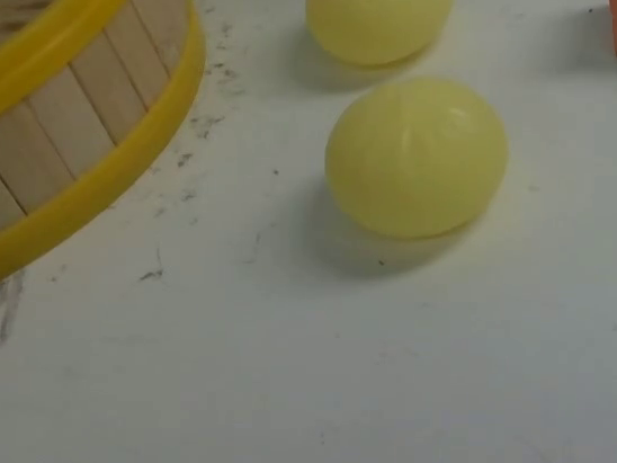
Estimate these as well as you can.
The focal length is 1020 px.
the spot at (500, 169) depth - 0.30 m
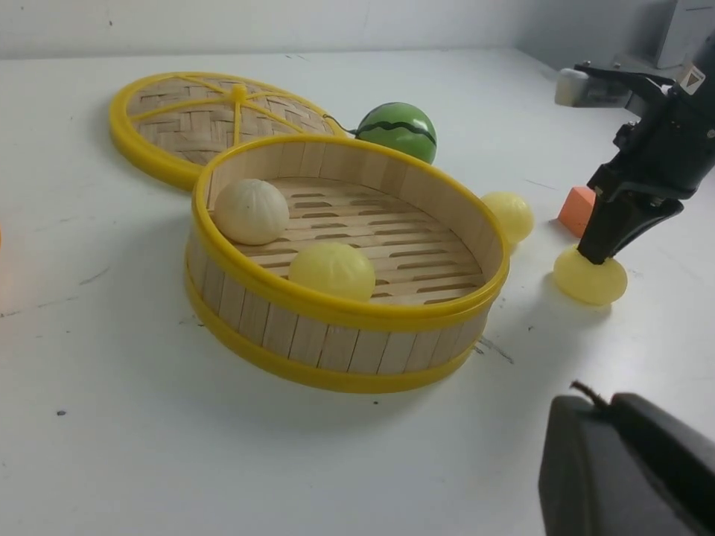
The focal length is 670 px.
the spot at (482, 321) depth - 0.44 m
